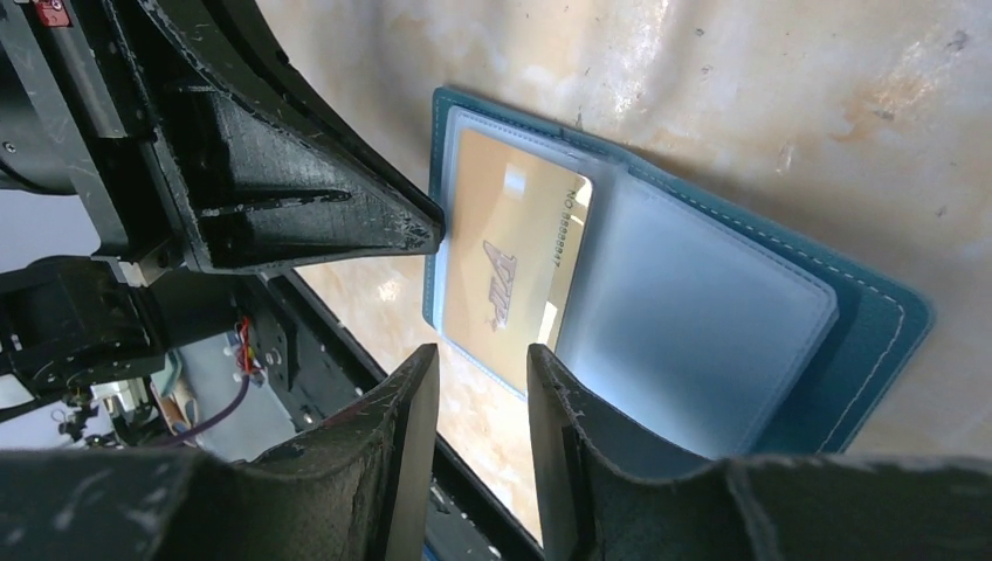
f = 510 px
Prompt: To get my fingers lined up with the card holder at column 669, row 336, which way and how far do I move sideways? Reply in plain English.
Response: Laterally, the card holder at column 669, row 336 lies away from the gripper tips by 5.0 centimeters to the right.

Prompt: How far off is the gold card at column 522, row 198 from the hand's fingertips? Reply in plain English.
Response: Distance from the claw tips to the gold card at column 522, row 198 is estimated at 5.0 centimeters.

